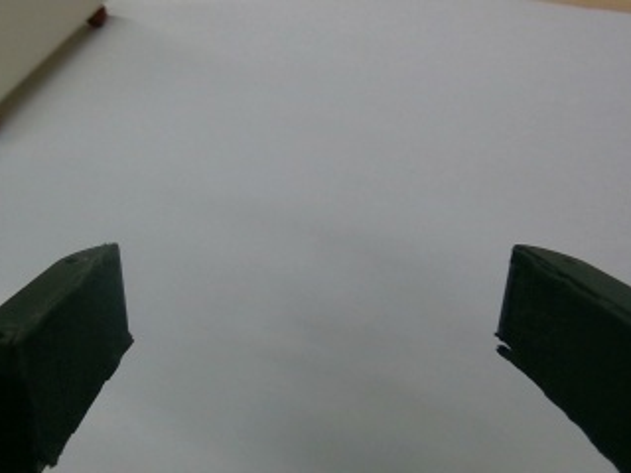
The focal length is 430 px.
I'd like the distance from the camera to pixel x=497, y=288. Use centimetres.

18.4

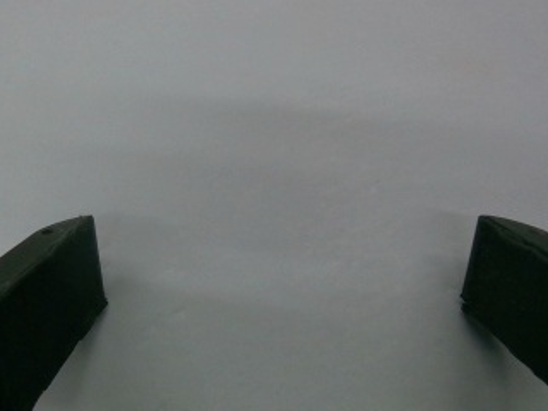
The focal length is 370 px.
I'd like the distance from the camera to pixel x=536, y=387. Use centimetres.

8.2

